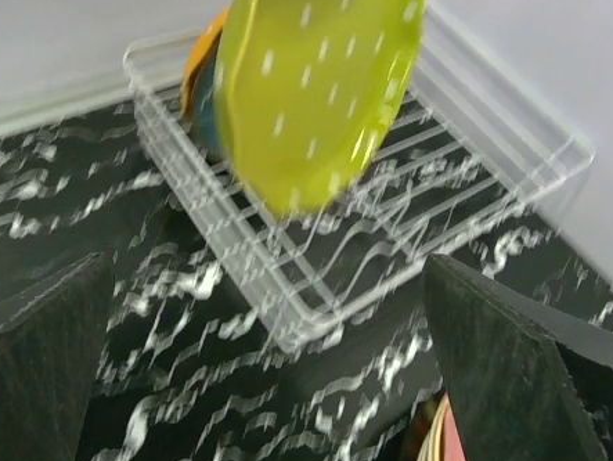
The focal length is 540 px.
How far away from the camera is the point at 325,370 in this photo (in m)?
0.490

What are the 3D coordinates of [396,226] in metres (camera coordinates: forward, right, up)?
(0.606, 0.098, 0.005)

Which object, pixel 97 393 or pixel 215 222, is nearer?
pixel 97 393

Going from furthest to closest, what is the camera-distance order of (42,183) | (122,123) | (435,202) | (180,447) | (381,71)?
(435,202)
(122,123)
(42,183)
(180,447)
(381,71)

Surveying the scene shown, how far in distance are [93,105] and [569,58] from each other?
1.688ft

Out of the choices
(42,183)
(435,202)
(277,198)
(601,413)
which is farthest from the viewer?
(435,202)

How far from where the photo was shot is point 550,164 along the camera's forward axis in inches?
25.12

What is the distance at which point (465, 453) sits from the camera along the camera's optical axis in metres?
0.124

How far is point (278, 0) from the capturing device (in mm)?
262

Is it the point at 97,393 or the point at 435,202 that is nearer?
the point at 97,393

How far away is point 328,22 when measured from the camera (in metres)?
0.305

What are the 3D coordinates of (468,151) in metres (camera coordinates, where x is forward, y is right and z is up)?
(0.704, 0.207, 0.102)

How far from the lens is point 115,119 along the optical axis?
0.572 meters

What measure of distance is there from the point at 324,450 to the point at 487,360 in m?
0.376

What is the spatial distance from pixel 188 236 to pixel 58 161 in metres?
0.153

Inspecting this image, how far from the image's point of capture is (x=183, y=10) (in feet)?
2.163

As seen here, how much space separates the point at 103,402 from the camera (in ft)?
1.380

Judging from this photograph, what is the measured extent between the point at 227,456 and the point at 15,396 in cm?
36.7

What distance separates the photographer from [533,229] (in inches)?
26.31

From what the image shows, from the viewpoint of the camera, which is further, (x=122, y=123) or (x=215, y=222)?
(x=122, y=123)

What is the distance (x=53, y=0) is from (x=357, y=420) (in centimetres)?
50.8

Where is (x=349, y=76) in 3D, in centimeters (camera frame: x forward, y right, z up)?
(34.3, 2.7, 9.8)

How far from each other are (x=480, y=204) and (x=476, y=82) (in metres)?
0.150
